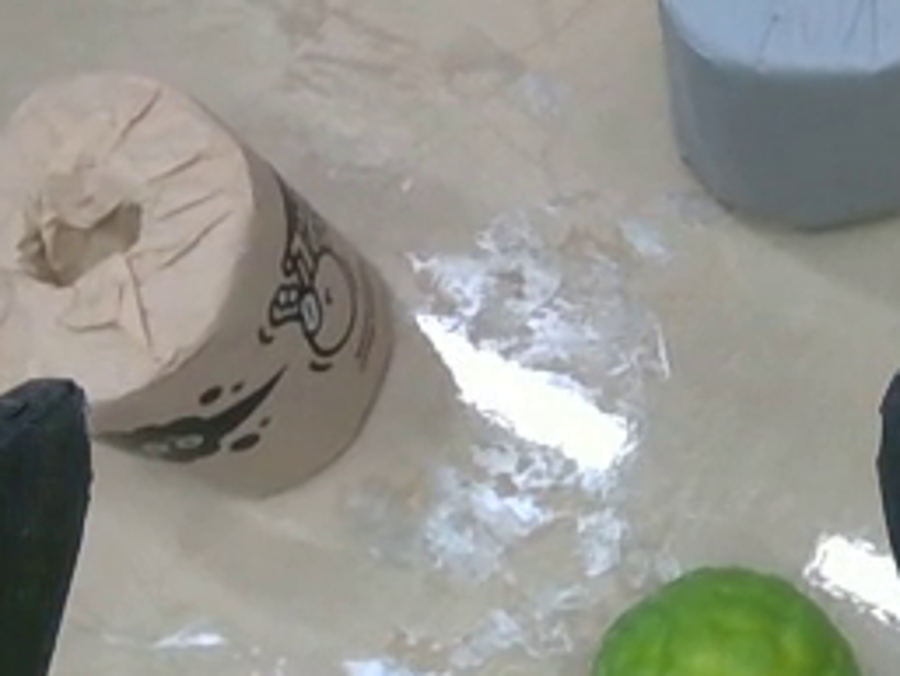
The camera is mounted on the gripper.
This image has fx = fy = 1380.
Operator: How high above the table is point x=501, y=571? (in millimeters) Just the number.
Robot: 0
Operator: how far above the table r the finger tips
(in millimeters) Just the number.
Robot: 299
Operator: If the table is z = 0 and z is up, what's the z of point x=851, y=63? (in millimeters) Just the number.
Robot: 110
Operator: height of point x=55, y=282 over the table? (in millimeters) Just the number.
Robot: 110
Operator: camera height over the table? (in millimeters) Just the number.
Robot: 439
